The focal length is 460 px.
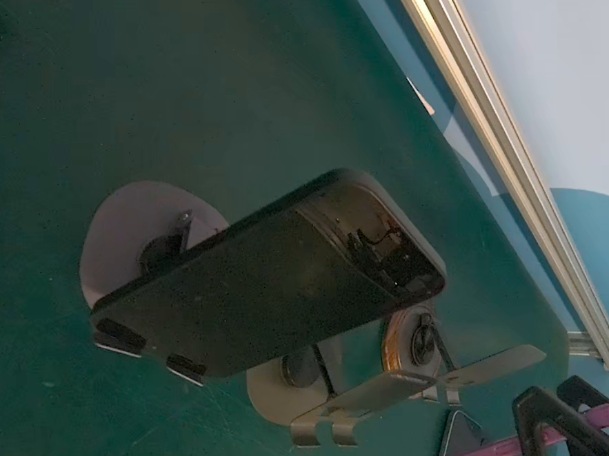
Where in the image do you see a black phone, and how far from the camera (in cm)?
[271,277], 18.9 cm

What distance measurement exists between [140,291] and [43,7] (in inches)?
5.59

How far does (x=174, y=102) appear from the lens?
0.997 feet

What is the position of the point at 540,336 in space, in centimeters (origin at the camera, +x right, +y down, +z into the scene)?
(36.8, 15.9, 65.0)

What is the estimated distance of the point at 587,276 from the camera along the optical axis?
0.55m

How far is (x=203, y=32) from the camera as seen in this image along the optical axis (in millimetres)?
323

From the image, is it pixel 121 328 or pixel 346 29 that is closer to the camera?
pixel 121 328

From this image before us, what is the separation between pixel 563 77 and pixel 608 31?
0.05 m

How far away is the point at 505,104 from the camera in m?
0.40

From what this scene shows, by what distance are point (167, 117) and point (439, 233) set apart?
11.23 inches

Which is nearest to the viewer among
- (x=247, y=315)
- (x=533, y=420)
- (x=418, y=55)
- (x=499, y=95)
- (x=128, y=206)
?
(x=533, y=420)

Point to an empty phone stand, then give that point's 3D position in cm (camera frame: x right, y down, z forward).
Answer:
(350, 400), at (2.7, 9.3, 26.1)

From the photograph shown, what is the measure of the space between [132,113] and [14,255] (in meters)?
0.09

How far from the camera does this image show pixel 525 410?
162mm

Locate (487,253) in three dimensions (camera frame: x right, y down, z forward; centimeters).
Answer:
(23.2, 3.0, 55.3)

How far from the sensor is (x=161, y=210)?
0.944 feet

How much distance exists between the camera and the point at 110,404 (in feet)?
0.85

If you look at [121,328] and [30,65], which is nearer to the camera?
[121,328]

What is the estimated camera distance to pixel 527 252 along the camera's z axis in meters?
0.60
